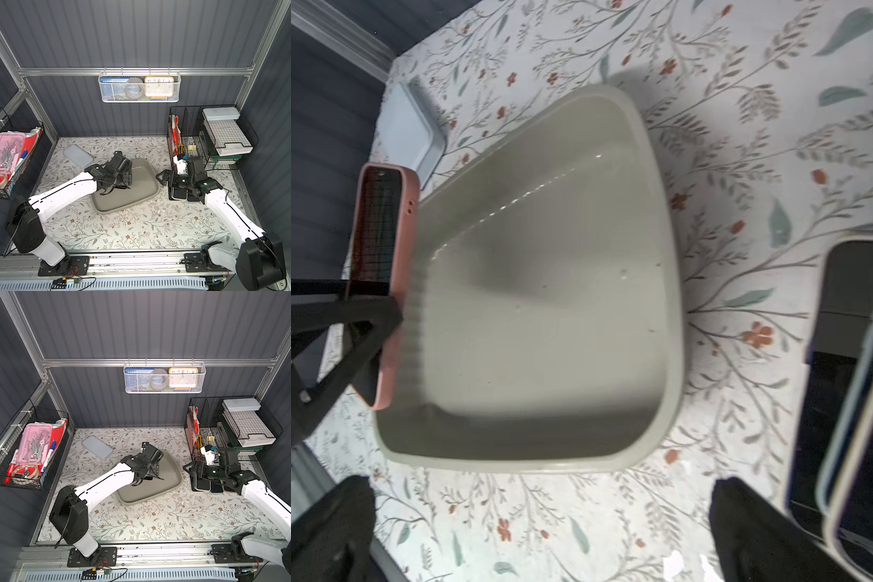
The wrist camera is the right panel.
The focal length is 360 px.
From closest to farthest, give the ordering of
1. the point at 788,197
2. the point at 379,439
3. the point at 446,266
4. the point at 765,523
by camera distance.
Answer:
the point at 765,523
the point at 788,197
the point at 379,439
the point at 446,266

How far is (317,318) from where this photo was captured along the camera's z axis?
170 millimetres

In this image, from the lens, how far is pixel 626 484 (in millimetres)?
269

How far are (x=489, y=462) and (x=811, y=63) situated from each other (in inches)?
13.31

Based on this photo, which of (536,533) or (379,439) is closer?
(536,533)

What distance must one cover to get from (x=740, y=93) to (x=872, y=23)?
7.3cm

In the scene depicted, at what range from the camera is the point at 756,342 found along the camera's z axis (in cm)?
23.9

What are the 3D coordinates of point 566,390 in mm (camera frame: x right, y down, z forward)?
(-15, 80, 309)

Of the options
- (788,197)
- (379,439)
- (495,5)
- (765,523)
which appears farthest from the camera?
(495,5)

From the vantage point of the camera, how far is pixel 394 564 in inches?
15.86

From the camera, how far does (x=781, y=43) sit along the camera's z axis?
0.27 metres

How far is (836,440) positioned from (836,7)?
0.25 m

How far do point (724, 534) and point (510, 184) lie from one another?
0.33 m

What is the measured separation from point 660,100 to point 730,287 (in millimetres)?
163

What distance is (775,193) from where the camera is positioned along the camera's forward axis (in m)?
0.25

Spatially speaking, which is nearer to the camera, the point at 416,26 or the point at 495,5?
the point at 495,5

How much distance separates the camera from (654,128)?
31.2 cm

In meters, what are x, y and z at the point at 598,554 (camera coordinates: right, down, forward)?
(0.011, 0.183, 0.270)

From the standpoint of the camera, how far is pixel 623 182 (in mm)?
310

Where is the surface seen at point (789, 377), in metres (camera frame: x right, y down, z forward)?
(0.121, 0.048, 0.226)

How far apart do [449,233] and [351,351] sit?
0.27 meters

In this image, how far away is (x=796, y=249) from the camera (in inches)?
9.33

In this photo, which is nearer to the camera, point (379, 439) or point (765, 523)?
point (765, 523)
